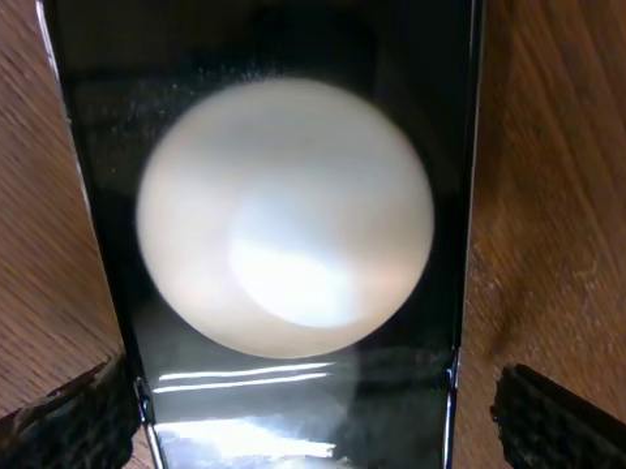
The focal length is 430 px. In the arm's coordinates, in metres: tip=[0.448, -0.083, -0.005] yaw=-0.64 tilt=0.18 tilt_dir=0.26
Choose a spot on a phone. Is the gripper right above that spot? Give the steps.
Phone: pixel (313, 424)
Where the gripper would land: (322, 382)
Offset right in the picture ≈ -0.002 m
Offset up in the picture ≈ -0.012 m
Picture right, in the arm's axes = (cos(yaw), sin(yaw)) = (cos(-0.64), sin(-0.64)) = (0.802, -0.597)
Picture up, in the arm's axes = (-sin(yaw), cos(yaw)) = (0.597, 0.802)
Move = offset right × picture right + offset up × picture up = -0.002 × (0.802, -0.597) + (-0.012) × (0.597, 0.802) = (-0.009, -0.008) m
Goal = tip + move = (0.448, -0.083) + (-0.009, -0.008) = (0.439, -0.091) m
Length of the move = √((-0.009)² + (-0.008)²) = 0.012 m
Lined up (within 0.02 m)? 0.012 < 0.02, so yes
